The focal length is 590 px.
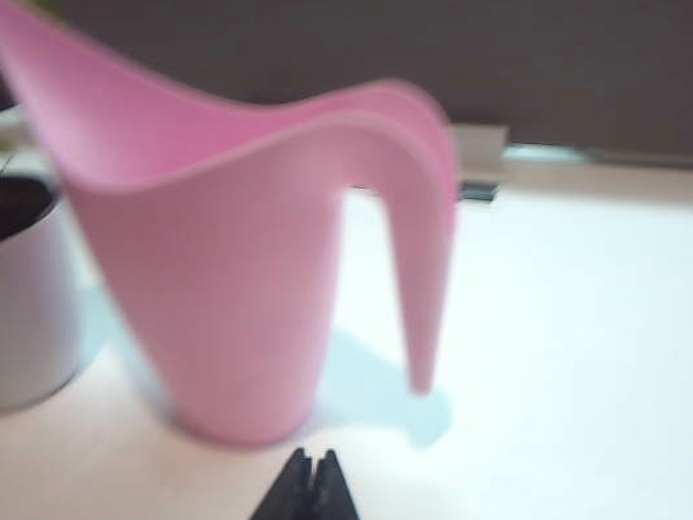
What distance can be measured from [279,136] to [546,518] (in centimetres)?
23.5

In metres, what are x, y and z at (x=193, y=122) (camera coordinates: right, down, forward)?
(-0.083, -0.074, 0.325)

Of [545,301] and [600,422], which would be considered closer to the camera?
[600,422]

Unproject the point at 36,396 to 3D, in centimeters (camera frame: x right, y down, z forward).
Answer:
(-20.5, 9.0, 40.7)

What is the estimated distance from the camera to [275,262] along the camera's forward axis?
270 mm

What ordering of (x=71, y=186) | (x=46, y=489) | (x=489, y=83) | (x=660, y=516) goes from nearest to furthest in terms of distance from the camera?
(x=71, y=186) → (x=660, y=516) → (x=46, y=489) → (x=489, y=83)

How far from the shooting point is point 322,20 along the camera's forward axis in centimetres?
71.0

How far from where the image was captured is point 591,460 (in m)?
0.337

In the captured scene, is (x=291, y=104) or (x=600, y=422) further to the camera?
(x=291, y=104)

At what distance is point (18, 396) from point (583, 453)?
35.4 cm

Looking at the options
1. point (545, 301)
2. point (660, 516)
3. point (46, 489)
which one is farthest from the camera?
point (545, 301)

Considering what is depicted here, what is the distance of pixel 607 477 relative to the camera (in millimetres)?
327

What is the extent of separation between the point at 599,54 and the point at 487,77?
4.81 inches

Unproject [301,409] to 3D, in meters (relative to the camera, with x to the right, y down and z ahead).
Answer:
(-0.027, 0.089, 0.362)

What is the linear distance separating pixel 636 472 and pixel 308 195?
24.0 centimetres

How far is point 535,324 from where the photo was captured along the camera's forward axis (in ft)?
1.480

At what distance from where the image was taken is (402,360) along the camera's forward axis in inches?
16.72

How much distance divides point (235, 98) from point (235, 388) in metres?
0.573

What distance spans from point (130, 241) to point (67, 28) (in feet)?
2.326

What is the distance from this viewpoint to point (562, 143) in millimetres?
706

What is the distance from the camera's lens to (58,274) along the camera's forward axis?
15.04 inches

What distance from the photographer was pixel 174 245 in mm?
255

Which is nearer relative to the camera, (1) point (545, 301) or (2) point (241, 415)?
(2) point (241, 415)
